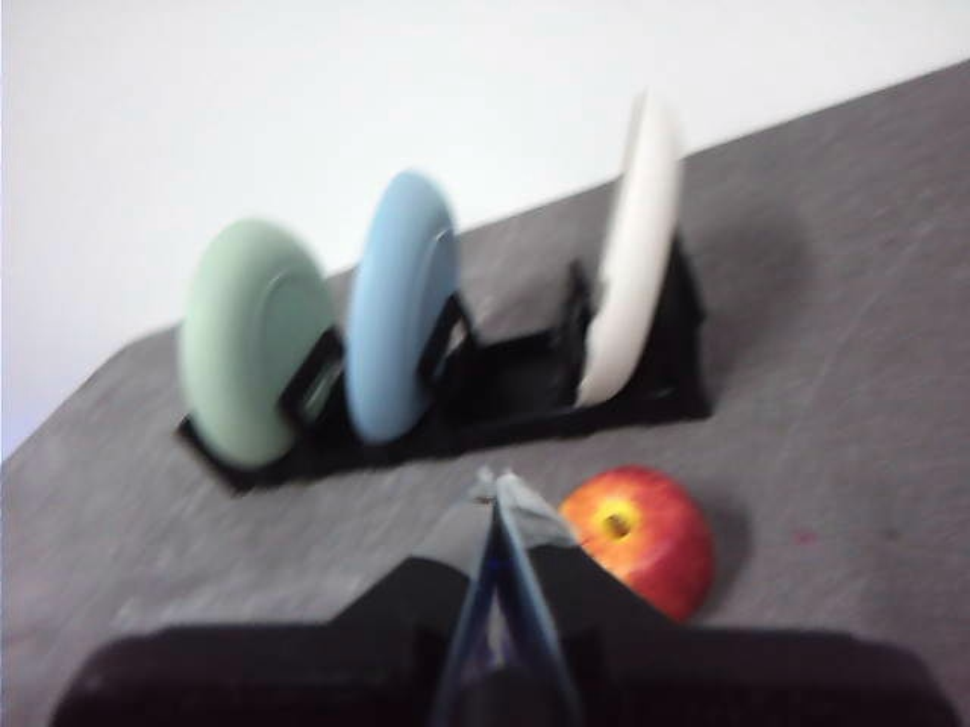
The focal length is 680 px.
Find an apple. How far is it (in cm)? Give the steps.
Pixel: (644, 535)
Edges: (593, 476), (708, 592)
Span in the image = √((708 - 593)² + (592 - 476)²) = 163 px
Actual span ≈ 7.2 cm
Distance from the camera = focal length · actual span / span in the image = 680 · 7.2 / 163 = 30.0 cm
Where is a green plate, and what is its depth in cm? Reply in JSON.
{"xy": [250, 341], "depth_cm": 47.1}
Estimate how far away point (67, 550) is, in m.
0.64
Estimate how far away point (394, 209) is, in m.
0.41
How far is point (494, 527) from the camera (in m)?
0.11
